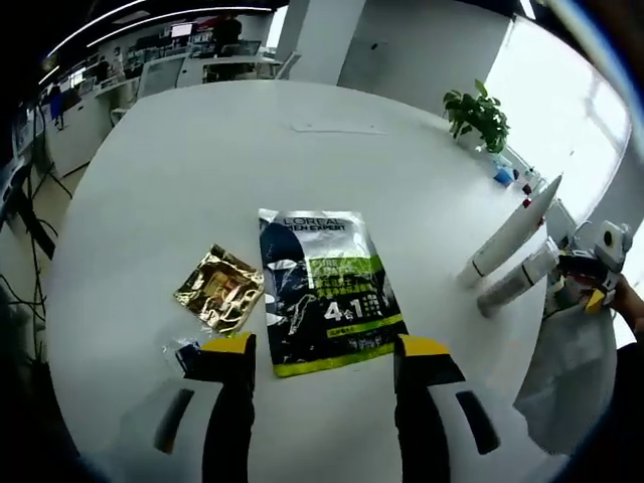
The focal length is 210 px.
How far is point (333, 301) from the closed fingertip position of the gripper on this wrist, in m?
0.053

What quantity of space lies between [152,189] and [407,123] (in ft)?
2.692

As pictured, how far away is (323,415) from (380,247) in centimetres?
17.9

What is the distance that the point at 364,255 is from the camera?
0.707ft

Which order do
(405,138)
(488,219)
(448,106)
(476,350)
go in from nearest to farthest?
(476,350)
(488,219)
(405,138)
(448,106)

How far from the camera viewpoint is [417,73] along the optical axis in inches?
78.89

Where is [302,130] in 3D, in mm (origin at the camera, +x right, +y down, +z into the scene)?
(-47, -218, 377)

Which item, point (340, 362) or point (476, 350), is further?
point (476, 350)

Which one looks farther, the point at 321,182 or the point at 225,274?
the point at 321,182

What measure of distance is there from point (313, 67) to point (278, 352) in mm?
3037

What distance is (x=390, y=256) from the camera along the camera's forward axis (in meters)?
0.229

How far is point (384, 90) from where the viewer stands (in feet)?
8.249

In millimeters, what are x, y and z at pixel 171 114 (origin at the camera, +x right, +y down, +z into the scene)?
(-380, -313, 349)

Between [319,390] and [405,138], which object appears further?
[405,138]

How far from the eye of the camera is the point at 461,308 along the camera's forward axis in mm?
206

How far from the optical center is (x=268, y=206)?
9.02 inches

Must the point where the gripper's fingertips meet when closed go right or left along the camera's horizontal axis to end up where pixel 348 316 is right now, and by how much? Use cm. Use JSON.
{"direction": "right", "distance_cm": 2.2}

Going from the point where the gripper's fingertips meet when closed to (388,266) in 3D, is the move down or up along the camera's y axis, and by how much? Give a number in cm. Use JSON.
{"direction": "up", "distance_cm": 2.4}

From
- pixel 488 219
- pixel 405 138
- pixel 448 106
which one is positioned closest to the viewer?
pixel 488 219

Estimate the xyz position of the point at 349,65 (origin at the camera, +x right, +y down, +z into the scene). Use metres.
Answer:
(0.412, -3.066, 2.774)

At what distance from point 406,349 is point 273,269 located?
0.424ft

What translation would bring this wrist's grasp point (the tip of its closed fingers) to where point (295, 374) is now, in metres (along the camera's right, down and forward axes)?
(-0.020, 0.047, 0.009)

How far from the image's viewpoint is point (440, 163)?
1.592 feet

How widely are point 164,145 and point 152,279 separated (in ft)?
0.878

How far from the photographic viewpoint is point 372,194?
0.294 metres

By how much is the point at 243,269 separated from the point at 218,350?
97 mm

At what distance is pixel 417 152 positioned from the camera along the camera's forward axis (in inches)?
18.88
